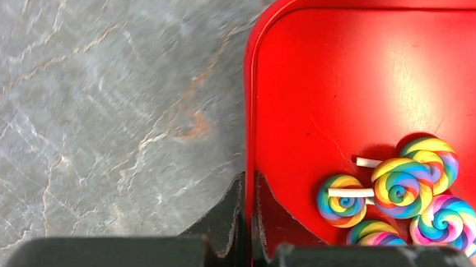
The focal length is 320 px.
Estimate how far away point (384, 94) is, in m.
0.140
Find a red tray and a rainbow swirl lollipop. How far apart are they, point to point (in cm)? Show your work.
Red tray: at (357, 67), depth ≈ 13.8 cm
Rainbow swirl lollipop: at (343, 213), depth ≈ 14.7 cm
Offset in the image plane ≈ 6.5 cm
Depth offset = 14.7 - 13.8 = 0.9 cm
Total distance = √(offset in the image plane² + depth offset²) = √(6.5² + 0.9²) = 6.6 cm
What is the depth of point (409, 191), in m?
0.138
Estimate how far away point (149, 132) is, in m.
0.169
